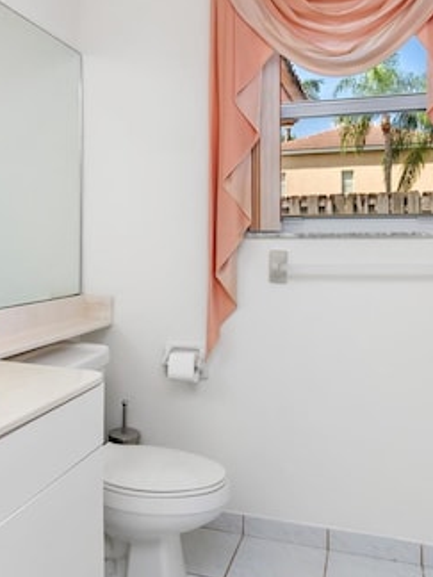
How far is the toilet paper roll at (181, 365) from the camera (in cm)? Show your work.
Endpoints: (164, 365), (201, 365)
True size: about 14.6 cm
Apparent size = 201 - 164 = 37 px
Focal length: about 540 px
Depth = focal length * true size / apparent size = 540 * 14.6 / 37 = 213.1 cm
